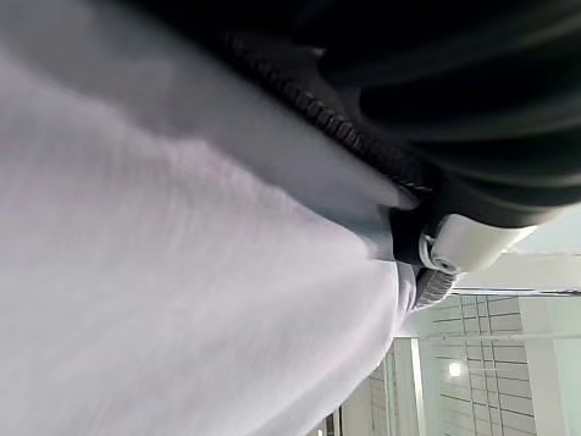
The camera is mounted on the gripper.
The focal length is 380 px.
The range from the camera to pixel column 121, row 224 is 75mm.
From the lens, pixel column 66, row 233 is about 70mm away.
From where the picture was taken, pixel column 215, row 183 is about 82mm away.
Along the camera's viewing axis, pixel column 112, row 170 is 73mm out.
Pixel column 142, row 141 sits 75mm from the camera.
Relative to the camera, pixel column 100, row 120 sits at a depth of 71mm.
Pixel column 86, row 200 lies at roughly 71mm from the camera.
